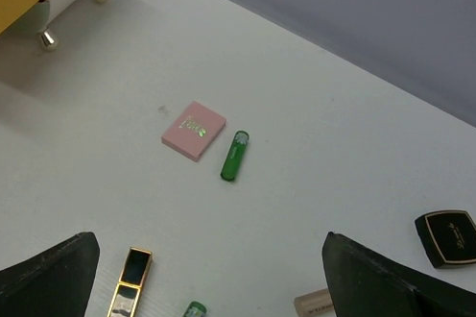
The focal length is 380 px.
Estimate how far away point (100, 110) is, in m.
0.479
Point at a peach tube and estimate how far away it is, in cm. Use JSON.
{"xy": [315, 304], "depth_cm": 38.1}
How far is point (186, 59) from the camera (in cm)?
54.2
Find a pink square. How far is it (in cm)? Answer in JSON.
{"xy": [193, 132], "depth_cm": 47.1}
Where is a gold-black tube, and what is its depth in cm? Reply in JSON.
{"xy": [129, 287], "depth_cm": 35.7}
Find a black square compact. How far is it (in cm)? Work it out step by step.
Pixel: (451, 238)
Opposite edges: (442, 210), (460, 264)
Size in the image = √((460 − 442)² + (264 − 210)²) = 57 px
True size ≈ 6.4 cm
Distance from the camera = focal length × true size / size in the image = 380 × 6.4 / 57 = 42.7 cm
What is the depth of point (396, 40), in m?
0.555
